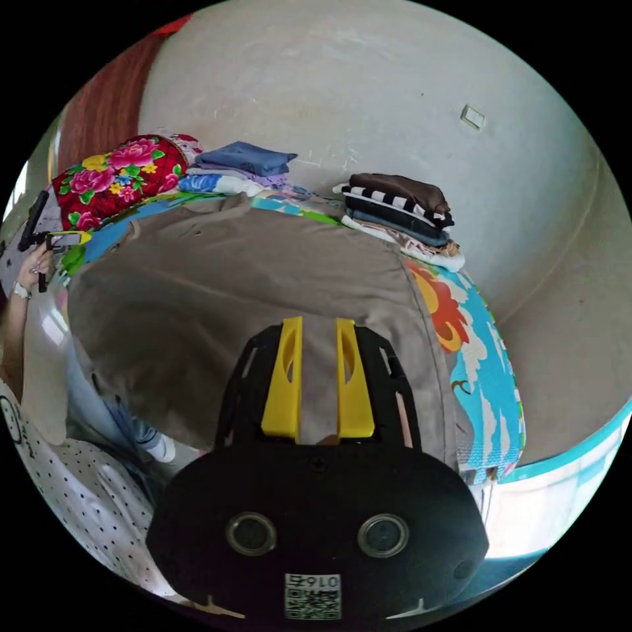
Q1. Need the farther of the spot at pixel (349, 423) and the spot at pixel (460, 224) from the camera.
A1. the spot at pixel (460, 224)

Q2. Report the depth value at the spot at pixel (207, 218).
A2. approx. 0.406 meters

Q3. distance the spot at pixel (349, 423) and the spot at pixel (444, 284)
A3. approx. 0.544 meters

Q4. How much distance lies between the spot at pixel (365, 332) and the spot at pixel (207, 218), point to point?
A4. approx. 0.529 meters

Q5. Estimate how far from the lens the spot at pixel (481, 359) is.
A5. approx. 0.294 meters

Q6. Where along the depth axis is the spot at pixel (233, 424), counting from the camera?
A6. approx. 0.059 meters

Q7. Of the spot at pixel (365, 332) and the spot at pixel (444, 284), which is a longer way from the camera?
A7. the spot at pixel (444, 284)

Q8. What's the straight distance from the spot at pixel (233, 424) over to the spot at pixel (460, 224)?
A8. approx. 1.088 meters

